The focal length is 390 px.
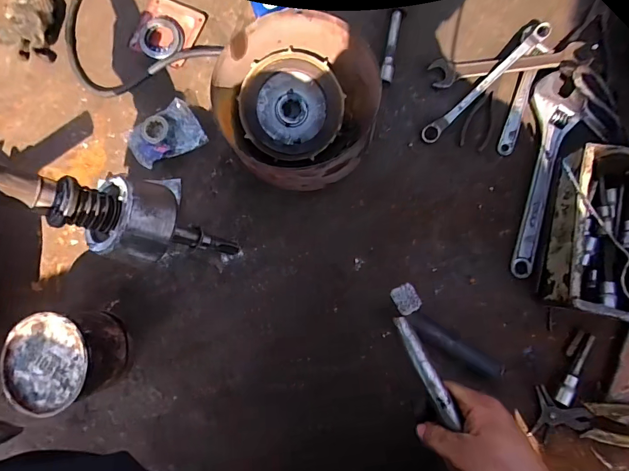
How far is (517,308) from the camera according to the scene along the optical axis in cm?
52.4

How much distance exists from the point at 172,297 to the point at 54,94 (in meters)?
0.398

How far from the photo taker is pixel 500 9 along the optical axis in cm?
61.5

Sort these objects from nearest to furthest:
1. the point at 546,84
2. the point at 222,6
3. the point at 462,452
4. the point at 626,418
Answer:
the point at 462,452, the point at 626,418, the point at 546,84, the point at 222,6

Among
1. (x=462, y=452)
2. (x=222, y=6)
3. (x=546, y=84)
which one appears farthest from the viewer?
(x=222, y=6)

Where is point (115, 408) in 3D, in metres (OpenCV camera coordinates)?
(-0.293, 0.255, 0.574)

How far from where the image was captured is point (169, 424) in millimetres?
558

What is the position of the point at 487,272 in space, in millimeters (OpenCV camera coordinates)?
(240, 52, 536)

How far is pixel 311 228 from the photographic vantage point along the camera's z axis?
575 mm

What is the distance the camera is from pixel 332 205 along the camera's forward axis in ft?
1.898

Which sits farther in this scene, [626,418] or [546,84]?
[546,84]

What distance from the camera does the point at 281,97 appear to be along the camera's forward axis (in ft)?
1.851

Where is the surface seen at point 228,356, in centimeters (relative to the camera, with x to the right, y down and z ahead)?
(-12.5, 17.7, 56.5)

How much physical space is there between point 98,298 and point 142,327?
0.083m

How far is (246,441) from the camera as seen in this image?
21.68 inches

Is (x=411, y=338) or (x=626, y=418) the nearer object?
(x=411, y=338)

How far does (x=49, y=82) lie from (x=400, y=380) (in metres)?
0.728

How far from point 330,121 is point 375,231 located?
0.567 ft

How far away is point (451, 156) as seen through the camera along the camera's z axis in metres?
0.569

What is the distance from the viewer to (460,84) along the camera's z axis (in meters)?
0.577

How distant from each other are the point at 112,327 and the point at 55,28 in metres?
0.515

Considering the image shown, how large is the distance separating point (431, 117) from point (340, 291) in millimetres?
292

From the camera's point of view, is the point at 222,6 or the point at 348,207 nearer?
the point at 348,207
